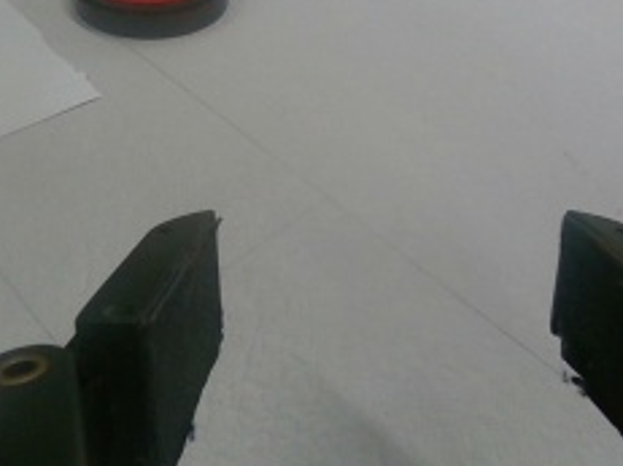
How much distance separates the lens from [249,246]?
182 millimetres

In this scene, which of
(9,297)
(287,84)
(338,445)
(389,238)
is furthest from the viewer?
(287,84)

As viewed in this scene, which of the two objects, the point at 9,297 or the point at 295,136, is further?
the point at 295,136

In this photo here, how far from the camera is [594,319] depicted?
0.284ft

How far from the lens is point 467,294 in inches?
6.87

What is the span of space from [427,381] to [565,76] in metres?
0.167

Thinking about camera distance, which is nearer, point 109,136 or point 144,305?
point 144,305

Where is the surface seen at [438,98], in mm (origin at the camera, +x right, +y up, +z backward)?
(52, 55, -237)

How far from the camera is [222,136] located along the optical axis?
0.699ft

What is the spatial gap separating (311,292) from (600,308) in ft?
0.317

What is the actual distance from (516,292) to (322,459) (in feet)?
0.256

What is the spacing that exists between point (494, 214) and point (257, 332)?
0.091 meters

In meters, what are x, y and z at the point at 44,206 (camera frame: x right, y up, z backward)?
(-0.083, 0.009, -0.187)

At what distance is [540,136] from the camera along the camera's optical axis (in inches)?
8.88

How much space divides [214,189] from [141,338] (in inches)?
5.16

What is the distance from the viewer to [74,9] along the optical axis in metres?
0.261

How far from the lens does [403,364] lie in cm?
15.8

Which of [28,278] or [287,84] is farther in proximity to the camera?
[287,84]

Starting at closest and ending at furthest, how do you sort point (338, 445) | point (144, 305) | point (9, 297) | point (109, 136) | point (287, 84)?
point (144, 305) → point (338, 445) → point (9, 297) → point (109, 136) → point (287, 84)

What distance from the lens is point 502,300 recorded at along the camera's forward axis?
174 mm

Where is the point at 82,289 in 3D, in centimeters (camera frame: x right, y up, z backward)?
(-6.4, -1.6, -16.8)

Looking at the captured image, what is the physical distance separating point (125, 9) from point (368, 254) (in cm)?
14.9

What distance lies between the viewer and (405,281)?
17.7 cm
